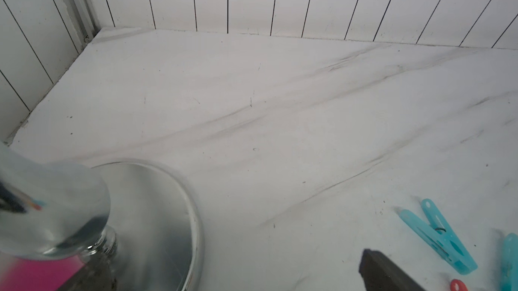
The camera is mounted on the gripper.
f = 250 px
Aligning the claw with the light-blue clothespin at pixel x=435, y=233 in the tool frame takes 0.167 m right and 0.084 m down.
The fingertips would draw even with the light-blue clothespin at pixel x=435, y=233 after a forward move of 0.082 m.
